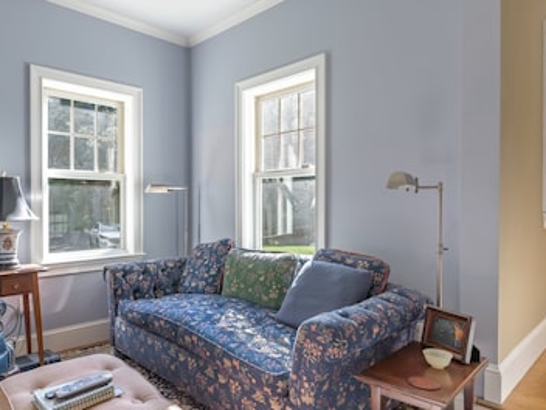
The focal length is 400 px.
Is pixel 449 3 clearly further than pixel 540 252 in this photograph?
No

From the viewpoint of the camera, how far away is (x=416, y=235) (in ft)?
8.16

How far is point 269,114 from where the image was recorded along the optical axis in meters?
3.59

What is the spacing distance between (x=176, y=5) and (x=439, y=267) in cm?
292

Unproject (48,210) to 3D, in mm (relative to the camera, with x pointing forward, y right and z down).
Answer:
(3159, -1878, 45)

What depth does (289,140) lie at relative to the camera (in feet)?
11.2

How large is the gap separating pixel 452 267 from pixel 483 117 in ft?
2.74

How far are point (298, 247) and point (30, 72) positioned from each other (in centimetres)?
254

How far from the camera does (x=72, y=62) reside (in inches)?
126

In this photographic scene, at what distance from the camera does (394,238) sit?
8.51 feet

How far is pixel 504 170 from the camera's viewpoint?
2184 millimetres

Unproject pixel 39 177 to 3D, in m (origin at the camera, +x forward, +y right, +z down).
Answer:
(3.00, -1.86, -0.21)

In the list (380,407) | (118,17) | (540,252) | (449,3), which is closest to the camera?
(380,407)

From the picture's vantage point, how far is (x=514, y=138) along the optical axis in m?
2.30

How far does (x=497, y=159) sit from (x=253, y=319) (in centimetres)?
159

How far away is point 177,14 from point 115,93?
0.90 metres

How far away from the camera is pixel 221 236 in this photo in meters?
3.79

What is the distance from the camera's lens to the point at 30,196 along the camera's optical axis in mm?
2951

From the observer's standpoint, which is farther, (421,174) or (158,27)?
(158,27)

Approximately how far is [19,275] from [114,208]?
116 cm

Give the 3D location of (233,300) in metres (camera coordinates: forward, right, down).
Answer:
(2.79, -0.29, 0.67)

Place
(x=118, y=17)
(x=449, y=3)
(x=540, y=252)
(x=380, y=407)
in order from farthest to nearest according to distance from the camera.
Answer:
(x=118, y=17) → (x=540, y=252) → (x=449, y=3) → (x=380, y=407)

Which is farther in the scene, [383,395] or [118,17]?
[118,17]
